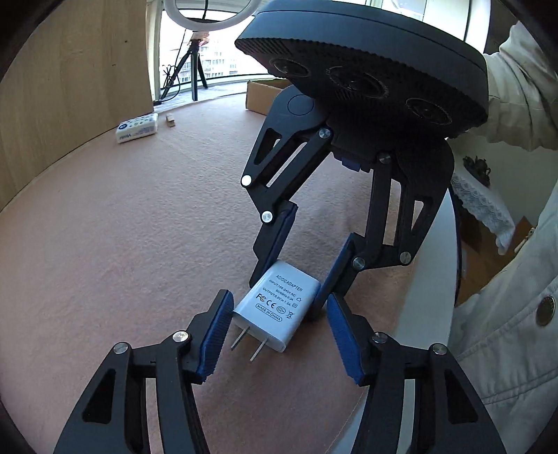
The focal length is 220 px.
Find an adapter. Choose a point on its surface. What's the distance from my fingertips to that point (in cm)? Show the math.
Where the fingertips would meet: at (279, 293), depth ≈ 13.1 cm
Adapter: at (270, 313), depth ≈ 10.8 cm
Ahead = object depth - fingertip depth = 10.8 - 13.1 = -2.3 cm
Right of the fingertips ≈ -0.5 cm
Down from the fingertips ≈ 0.5 cm
Total distance = sqrt(ahead^2 + right^2 + down^2) = sqrt((-2.3)^2 + (-0.5)^2 + 0.5^2) = 2.4 cm
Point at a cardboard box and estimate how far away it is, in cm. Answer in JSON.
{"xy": [260, 92], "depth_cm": 36.0}
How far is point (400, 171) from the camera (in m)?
0.097
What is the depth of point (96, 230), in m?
0.144
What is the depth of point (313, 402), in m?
0.093
